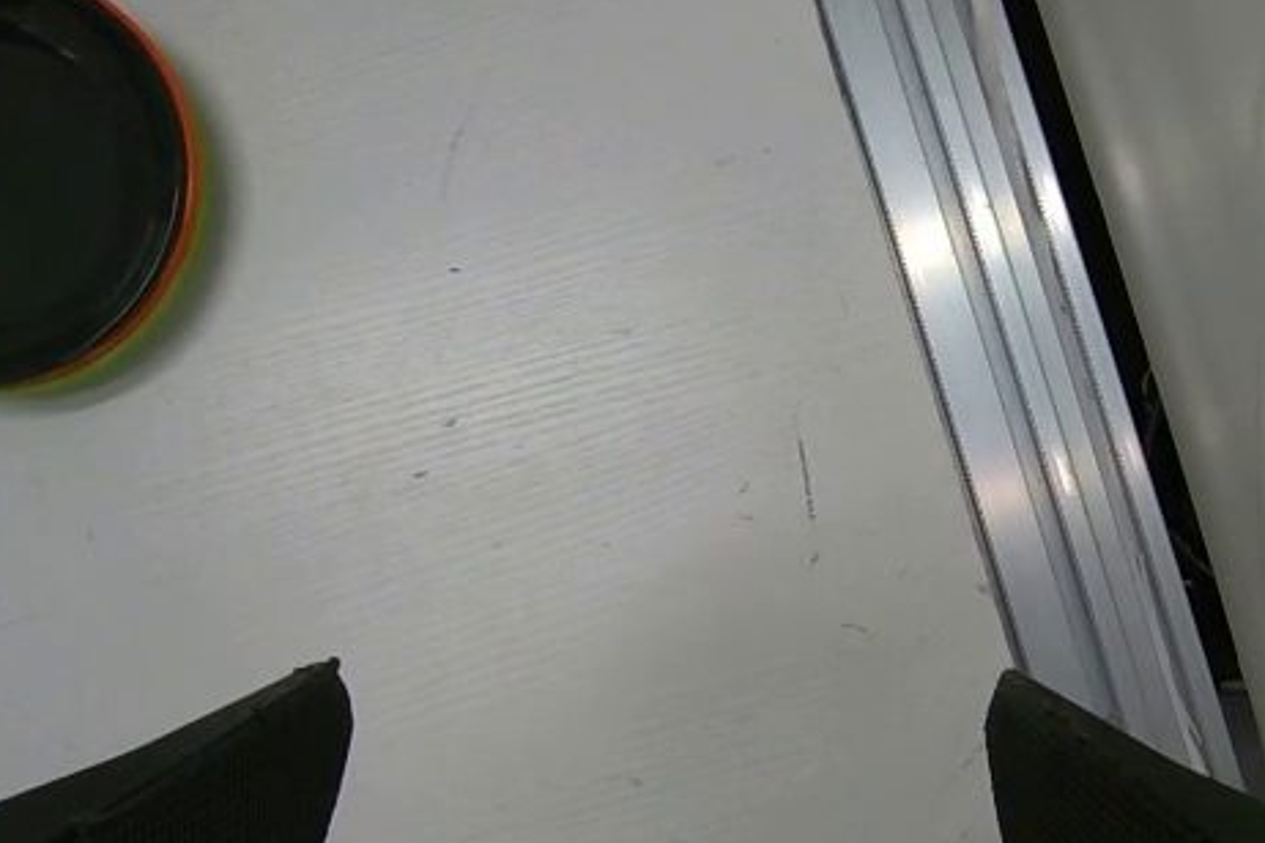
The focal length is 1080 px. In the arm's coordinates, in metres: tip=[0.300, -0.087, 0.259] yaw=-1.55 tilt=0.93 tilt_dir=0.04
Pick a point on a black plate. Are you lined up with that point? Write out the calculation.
Black plate: at (12, 140)
Spot straight below the gripper: (703, 646)
Offset right in the image ≈ -0.251 m
Offset up in the image ≈ 0.179 m
Image right, in the arm's axes = (cos(yaw), sin(yaw)) = (cos(-1.55), sin(-1.55)) = (0.021, -1.000)
Image up, in the arm's axes = (-sin(yaw), cos(yaw)) = (1.000, 0.021)
Move = offset right × image right + offset up × image up = -0.251 × (0.021, -1.000) + 0.179 × (1.000, 0.021) = (0.174, 0.255) m
Target = tip + move = (0.300, -0.087) + (0.174, 0.255) = (0.474, 0.168) m
Length of the move = √(0.174² + 0.255²) = 0.309 m
Lined up (within 0.02 m)? 0.309 ≥ 0.02, so no
